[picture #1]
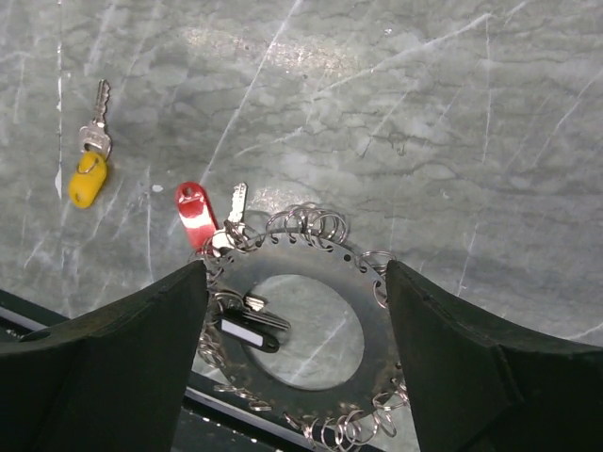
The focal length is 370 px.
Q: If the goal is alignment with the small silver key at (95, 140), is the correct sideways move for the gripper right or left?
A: left
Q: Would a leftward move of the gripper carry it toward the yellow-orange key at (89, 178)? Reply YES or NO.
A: YES
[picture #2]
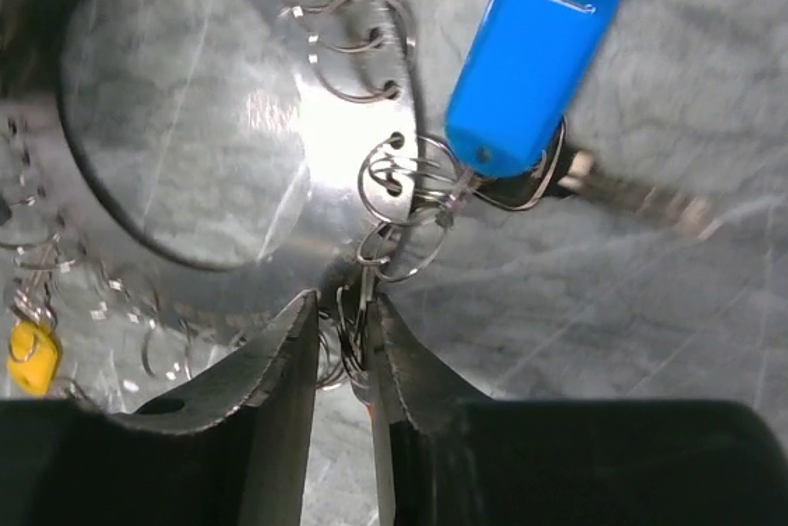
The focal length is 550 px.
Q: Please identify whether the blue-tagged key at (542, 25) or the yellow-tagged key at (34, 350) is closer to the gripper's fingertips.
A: blue-tagged key
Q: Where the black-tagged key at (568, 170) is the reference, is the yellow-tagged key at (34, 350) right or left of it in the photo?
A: left
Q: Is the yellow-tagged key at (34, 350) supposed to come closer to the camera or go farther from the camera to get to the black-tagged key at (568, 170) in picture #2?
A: closer
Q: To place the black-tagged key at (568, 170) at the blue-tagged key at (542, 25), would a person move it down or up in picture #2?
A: up
